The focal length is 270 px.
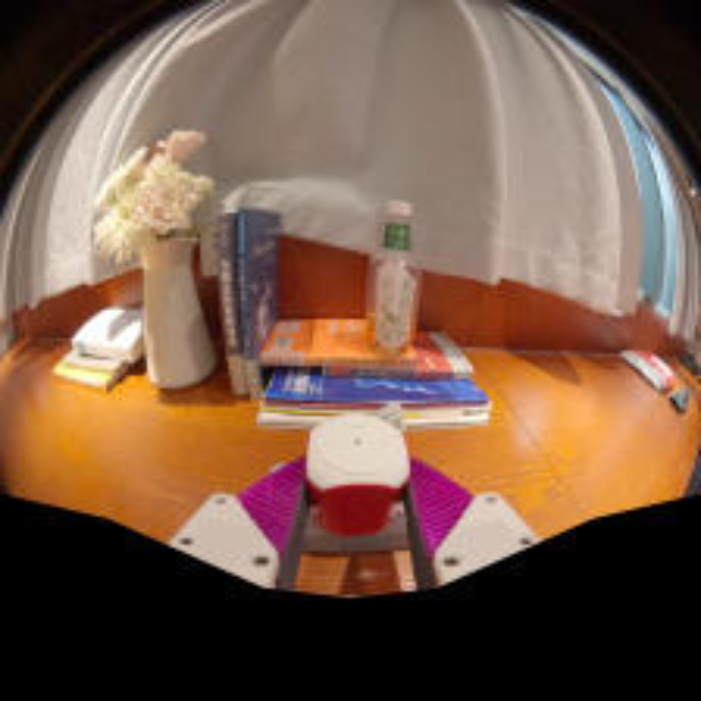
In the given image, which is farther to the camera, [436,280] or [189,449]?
[436,280]

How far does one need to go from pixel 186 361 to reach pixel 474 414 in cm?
40.4

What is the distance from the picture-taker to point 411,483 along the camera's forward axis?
0.121m

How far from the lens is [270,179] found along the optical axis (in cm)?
39.5

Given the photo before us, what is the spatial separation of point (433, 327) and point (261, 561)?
1.619ft

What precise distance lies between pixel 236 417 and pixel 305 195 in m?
0.352

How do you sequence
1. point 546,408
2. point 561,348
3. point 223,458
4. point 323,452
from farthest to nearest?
1. point 561,348
2. point 546,408
3. point 223,458
4. point 323,452

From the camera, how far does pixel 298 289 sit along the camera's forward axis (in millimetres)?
465

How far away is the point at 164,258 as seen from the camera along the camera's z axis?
28.8 centimetres

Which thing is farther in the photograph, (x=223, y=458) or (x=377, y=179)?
(x=377, y=179)

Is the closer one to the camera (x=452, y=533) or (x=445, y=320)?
(x=452, y=533)

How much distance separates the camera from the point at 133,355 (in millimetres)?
351

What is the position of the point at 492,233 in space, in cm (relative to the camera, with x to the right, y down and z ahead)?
(18.8, -15.4, 30.4)

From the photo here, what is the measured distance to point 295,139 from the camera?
1.198 feet

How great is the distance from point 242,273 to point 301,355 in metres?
0.134

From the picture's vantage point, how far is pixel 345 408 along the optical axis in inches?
12.44

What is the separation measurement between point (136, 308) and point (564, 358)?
3.278ft

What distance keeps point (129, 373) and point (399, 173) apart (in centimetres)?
58.4

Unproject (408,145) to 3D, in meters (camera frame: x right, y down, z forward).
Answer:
(0.093, -0.333, 0.346)

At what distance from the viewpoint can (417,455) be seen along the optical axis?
0.273 m

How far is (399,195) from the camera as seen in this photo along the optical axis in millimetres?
393

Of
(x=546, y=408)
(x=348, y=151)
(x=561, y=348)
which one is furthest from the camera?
(x=561, y=348)

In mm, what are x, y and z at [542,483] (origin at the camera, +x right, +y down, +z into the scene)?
(213, 148, 217)
